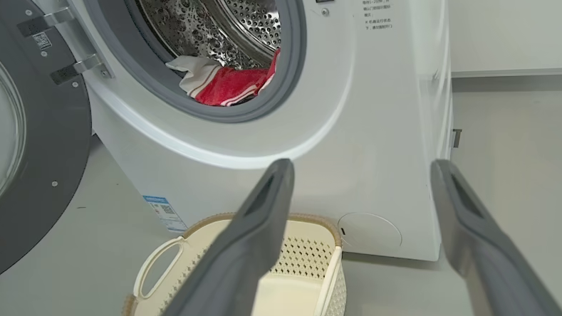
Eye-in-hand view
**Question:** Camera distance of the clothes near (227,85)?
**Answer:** 559 mm

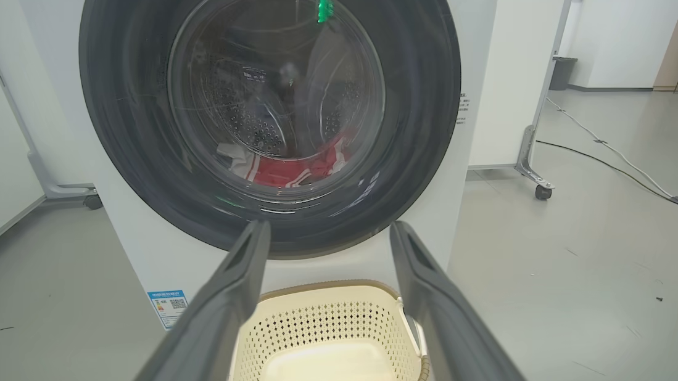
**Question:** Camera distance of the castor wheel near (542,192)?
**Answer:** 1083 mm

